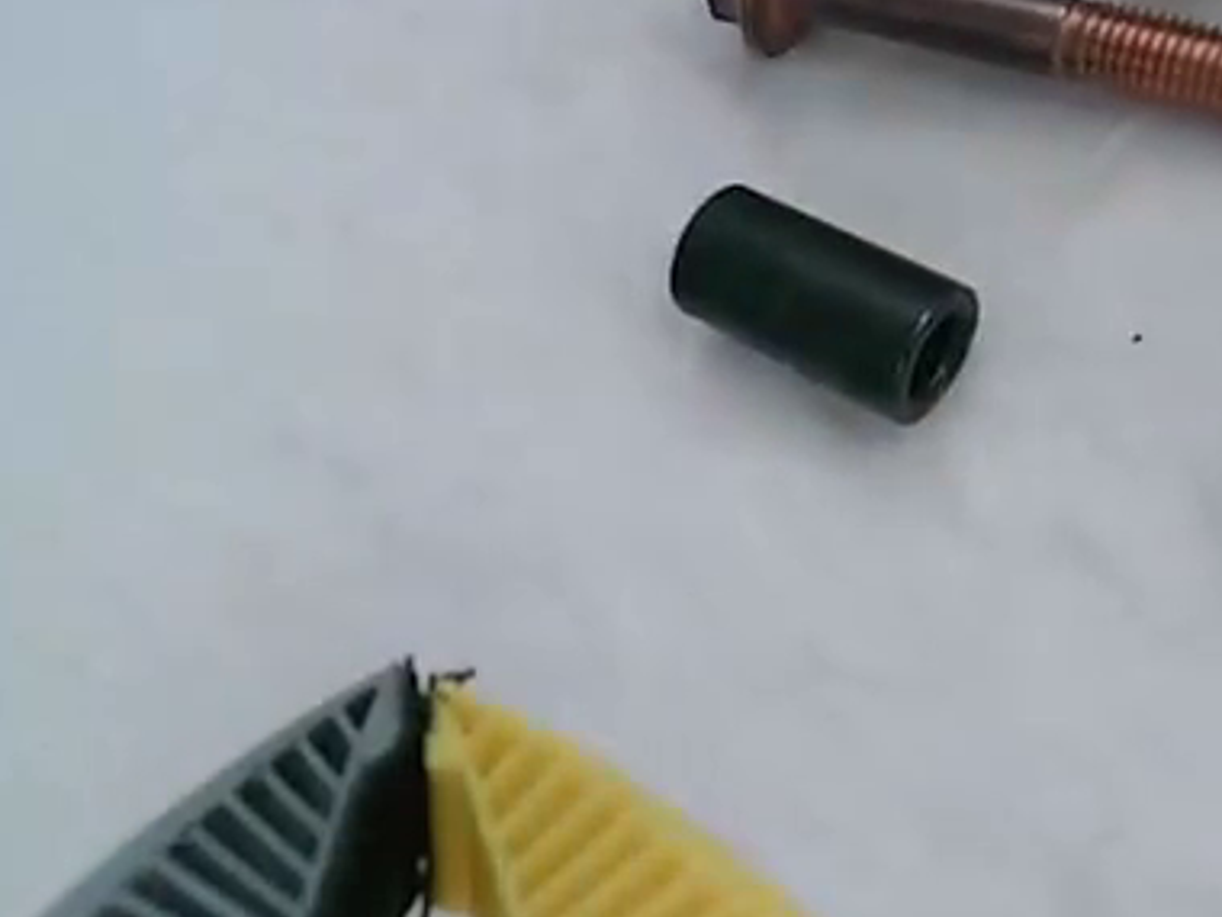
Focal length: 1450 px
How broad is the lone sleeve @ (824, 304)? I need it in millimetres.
18 millimetres.
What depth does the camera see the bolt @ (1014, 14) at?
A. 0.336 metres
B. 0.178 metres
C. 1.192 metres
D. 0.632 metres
B
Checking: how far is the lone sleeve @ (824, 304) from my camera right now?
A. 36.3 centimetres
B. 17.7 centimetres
B
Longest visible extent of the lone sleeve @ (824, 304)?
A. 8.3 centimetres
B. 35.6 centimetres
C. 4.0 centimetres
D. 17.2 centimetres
C
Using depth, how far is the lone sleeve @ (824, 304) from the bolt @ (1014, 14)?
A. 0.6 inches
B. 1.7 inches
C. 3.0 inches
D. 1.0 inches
B
